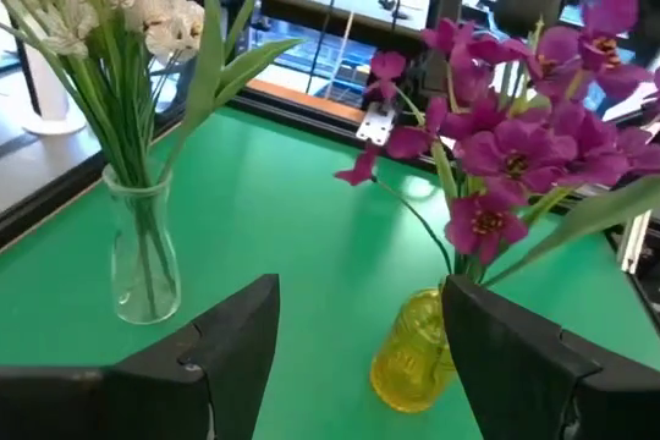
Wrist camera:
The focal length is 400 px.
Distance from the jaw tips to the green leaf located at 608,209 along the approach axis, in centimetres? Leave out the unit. 9.7
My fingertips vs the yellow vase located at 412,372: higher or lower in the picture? higher
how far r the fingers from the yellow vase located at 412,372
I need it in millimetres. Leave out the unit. 228
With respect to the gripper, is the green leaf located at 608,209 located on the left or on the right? right
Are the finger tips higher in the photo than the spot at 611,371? yes
